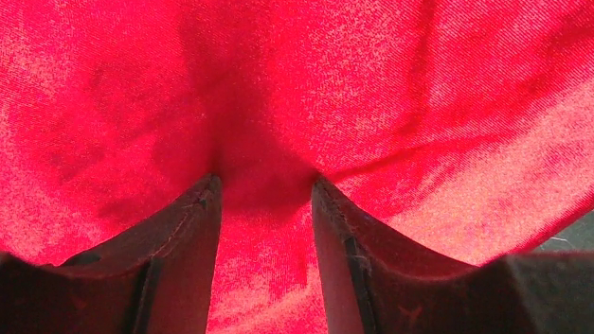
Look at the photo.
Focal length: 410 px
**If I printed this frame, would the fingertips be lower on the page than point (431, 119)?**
yes

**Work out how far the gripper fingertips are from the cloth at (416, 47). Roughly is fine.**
7 centimetres

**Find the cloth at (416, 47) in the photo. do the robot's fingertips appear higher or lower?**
lower

